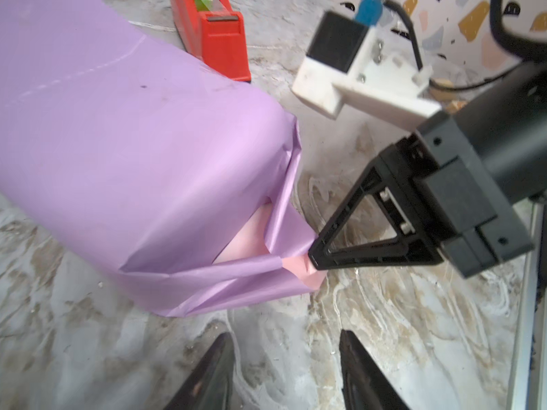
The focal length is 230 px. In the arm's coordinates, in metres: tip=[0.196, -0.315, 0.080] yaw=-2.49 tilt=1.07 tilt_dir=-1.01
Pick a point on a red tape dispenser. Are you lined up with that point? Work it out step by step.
Red tape dispenser: pixel (219, 43)
Where the gripper would land if lowered straight down: (269, 362)
Offset right in the picture ≈ -0.068 m
Offset up in the picture ≈ 0.268 m
Picture right, in the arm's axes = (cos(yaw), sin(yaw)) = (cos(-2.49), sin(-2.49)) = (-0.795, -0.606)
Picture up, in the arm's axes = (-sin(yaw), cos(yaw)) = (0.606, -0.795)
Move = offset right · picture right + offset up · picture up = -0.068 · (-0.795, -0.606) + 0.268 · (0.606, -0.795) = (0.216, -0.172) m
Target = tip + move = (0.196, -0.315) + (0.216, -0.172) = (0.412, -0.487) m
Distance to move = √(0.216² + (-0.172)²) = 0.276 m
Lined up (within 0.02 m)? 0.276 ≥ 0.02, so no
